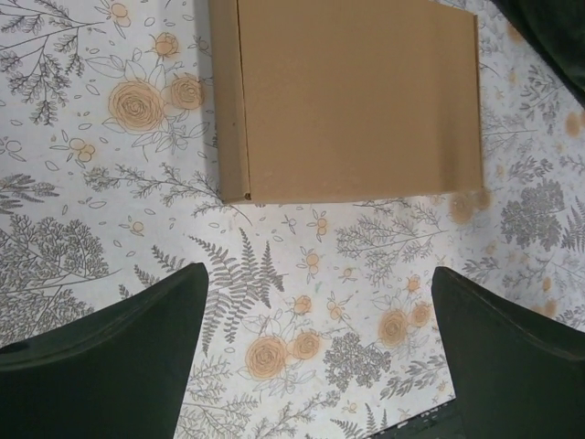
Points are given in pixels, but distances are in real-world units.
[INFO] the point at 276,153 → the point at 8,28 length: 19.6 centimetres.
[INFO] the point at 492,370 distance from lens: 9.2 centimetres.
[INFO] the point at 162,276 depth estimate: 32.3 centimetres.
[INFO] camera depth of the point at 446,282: 12.8 centimetres.
